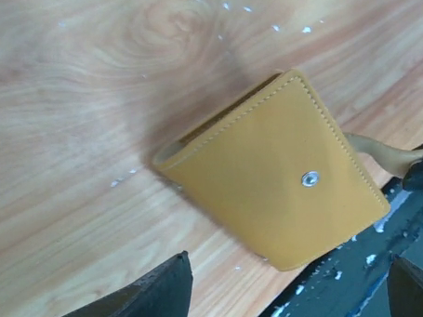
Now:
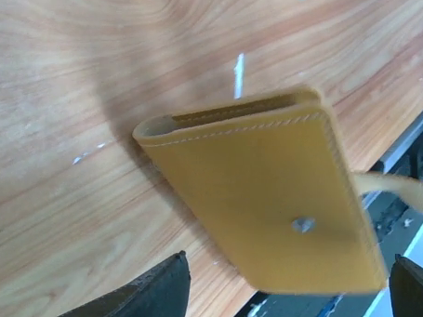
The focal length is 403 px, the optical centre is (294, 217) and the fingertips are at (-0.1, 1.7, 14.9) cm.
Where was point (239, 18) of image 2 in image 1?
[248, 56]
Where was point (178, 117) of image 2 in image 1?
[184, 138]
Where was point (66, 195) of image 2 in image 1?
[109, 211]
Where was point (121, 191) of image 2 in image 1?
[152, 206]
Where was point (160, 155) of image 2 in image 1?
[180, 176]
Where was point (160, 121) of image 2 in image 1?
[171, 147]
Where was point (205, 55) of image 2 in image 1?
[219, 89]
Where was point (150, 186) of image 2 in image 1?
[176, 201]
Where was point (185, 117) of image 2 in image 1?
[189, 136]
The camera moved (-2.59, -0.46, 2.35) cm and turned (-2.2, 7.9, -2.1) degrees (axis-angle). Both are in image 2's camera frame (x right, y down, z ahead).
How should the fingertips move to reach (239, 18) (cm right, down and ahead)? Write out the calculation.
Match in image 1: (248, 56)
Lens distortion: small
With the camera's turn undone = (248, 56) rotated by (2.2, -7.9, 2.1) degrees = (196, 31)
Shift in x = 196 - 239 = -43 px
Pixels from centre = 196 - 294 = -98 px
Depth = (focal length × move right - pixels from centre × move ahead) / shift = (403 × (-2.59) - (-98) × 2.35) / (-43) = (-1043.77 - (-230.3)) / (-43) = -813.47 / (-43) = 18.9 cm
Right of the camera = (x - centre x) × depth / focal length = (239 - 294) × 18.9 / 403 = -2.6 cm
Down from the camera = (y - centre y) × depth / focal length = (18 - 217) × 18.9 / 403 = -9.3 cm
Offset = (right, down, depth) - fingertips = (-2.6, -9.3, 18.9) - (-0.1, 1.7, 14.9) = (-2.5, -11.0, 4.0) cm
Between the fingers? no
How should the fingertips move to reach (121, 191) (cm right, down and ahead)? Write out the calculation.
Match in image 1: (152, 206)
Lens distortion: small
With the camera's turn undone = (152, 206) rotated by (2.2, -7.9, 2.1) degrees = (86, 183)
Shift in x = 86 - 121 = -35 px
Pixels from centre = 86 - 294 = -208 px
Depth = (focal length × move right - pixels from centre × move ahead) / shift = (403 × (-2.59) - (-208) × 2.35) / (-35) = (-1043.77 - (-488.8)) / (-35) = -554.97 / (-35) = 15.9 cm
Right of the camera = (x - centre x) × depth / focal length = (121 - 294) × 15.9 / 403 = -6.8 cm
Down from the camera = (y - centre y) × depth / focal length = (191 - 217) × 15.9 / 403 = -1.0 cm
Offset = (right, down, depth) - fingertips = (-6.8, -1.0, 15.9) - (-0.1, 1.7, 14.9) = (-6.7, -2.7, 1.0) cm
Between the fingers? no
